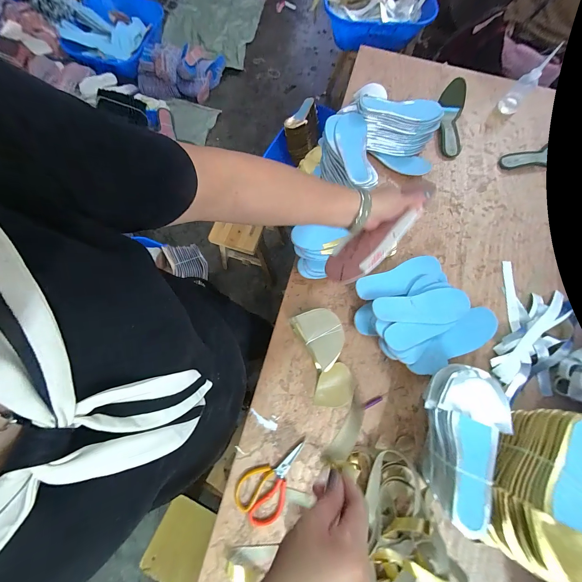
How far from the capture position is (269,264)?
1469 mm

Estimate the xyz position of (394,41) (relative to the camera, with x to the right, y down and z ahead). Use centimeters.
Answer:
(51.2, -124.0, 131.6)

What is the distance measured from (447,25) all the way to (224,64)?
1365 millimetres

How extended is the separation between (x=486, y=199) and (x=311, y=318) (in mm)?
683

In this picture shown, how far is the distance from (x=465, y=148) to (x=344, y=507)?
104.6 cm

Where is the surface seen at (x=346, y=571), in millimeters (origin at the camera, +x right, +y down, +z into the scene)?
(45, 226, 213)

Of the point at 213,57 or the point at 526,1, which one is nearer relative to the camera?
the point at 526,1

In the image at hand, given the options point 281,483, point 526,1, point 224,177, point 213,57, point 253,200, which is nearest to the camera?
point 224,177

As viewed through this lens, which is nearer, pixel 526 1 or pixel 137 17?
pixel 526 1

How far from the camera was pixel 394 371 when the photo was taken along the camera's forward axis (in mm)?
667

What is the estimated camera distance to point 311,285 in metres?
0.721

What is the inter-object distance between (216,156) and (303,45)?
2488 mm

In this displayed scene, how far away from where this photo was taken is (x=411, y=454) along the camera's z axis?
60.7 centimetres

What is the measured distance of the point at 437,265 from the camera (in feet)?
2.358

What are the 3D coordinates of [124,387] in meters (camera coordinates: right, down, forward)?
(-0.111, 0.064, 0.176)

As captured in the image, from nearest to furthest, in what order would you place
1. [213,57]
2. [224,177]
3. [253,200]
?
[224,177] → [253,200] → [213,57]

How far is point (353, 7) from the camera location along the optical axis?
50.92 inches

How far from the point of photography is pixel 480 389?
511 mm

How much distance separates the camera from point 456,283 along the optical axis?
2.423 feet

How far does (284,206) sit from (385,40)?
1.523 meters

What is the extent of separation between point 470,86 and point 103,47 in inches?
91.68

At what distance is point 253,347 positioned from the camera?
0.634 metres

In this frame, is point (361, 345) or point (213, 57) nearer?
point (361, 345)
